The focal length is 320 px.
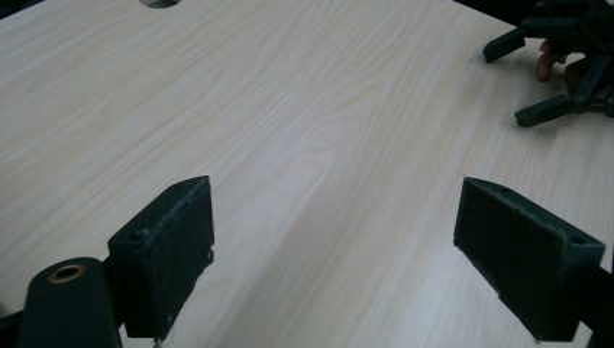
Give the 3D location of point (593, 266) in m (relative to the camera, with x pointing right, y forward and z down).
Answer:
(0.057, 0.063, 0.018)

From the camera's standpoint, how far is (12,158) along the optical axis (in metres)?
0.246

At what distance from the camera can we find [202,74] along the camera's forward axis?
31.2 centimetres

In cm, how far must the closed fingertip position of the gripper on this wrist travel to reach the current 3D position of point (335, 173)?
15.2

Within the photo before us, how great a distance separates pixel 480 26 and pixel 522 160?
0.208 m

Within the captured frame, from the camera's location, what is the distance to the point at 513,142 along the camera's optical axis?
301 mm

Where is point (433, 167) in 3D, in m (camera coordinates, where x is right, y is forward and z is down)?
(0.112, 0.277, -0.006)

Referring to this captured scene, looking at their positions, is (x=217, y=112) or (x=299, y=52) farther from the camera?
(x=299, y=52)

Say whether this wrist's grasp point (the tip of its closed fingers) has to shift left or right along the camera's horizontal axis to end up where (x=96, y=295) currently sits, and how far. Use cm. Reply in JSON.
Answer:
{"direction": "left", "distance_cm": 4.7}

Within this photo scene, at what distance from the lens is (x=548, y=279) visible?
0.217 feet

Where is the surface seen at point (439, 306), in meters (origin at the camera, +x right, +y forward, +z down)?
(0.092, 0.217, 0.092)

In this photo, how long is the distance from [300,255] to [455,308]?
0.114 m

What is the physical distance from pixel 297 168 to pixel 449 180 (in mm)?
132

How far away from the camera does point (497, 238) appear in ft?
0.261

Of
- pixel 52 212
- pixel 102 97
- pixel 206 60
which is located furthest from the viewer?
pixel 206 60

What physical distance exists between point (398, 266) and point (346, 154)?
0.334 feet

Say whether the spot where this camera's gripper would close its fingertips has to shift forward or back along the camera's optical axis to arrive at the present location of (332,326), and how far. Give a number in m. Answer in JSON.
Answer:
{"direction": "forward", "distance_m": 0.091}

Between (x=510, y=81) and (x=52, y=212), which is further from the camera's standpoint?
(x=510, y=81)

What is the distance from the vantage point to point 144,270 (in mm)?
63

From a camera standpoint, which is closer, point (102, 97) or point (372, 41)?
point (102, 97)

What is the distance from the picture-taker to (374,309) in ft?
0.695

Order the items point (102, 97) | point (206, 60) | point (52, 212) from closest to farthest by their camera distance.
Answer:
point (52, 212) → point (102, 97) → point (206, 60)

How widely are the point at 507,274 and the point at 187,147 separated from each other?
246 mm

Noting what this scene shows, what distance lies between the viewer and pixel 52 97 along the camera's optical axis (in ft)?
0.918

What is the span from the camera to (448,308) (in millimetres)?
217

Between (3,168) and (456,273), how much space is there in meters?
0.352

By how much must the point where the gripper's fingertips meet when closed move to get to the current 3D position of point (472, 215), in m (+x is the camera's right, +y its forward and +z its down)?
(0.037, -0.026, 0.004)
